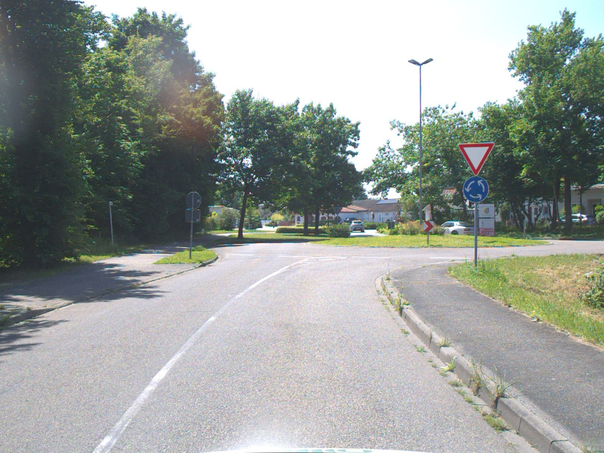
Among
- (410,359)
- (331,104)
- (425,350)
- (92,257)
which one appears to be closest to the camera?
(410,359)

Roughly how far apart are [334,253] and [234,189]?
2305 centimetres

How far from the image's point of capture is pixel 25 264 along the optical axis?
781 inches

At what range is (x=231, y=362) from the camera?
660 cm

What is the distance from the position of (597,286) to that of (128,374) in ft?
31.7

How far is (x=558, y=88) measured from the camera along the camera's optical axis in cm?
4768

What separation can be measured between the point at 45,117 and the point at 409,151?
48.3 metres

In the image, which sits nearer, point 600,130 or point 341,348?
point 341,348

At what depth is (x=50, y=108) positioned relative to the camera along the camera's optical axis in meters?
19.1

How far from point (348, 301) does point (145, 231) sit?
24.7m

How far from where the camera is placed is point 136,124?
34193mm

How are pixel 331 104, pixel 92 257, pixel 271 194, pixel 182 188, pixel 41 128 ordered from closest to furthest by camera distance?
pixel 41 128 < pixel 92 257 < pixel 182 188 < pixel 271 194 < pixel 331 104

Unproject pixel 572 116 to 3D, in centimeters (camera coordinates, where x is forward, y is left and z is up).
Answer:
(4906, -2161, 839)

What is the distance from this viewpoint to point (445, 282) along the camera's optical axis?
13702 mm

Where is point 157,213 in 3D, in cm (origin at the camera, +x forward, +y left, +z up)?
(3729, 888, 76)

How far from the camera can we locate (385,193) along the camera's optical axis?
64003 millimetres

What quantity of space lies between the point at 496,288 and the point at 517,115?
145 feet

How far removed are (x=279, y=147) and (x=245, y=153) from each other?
274cm

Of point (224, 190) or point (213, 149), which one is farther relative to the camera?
point (224, 190)

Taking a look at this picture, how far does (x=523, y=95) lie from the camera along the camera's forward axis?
158 ft

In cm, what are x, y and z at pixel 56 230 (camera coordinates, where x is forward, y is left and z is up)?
(1934, 783, -11)

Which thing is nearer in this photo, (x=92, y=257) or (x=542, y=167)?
(x=92, y=257)

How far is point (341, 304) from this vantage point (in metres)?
11.3
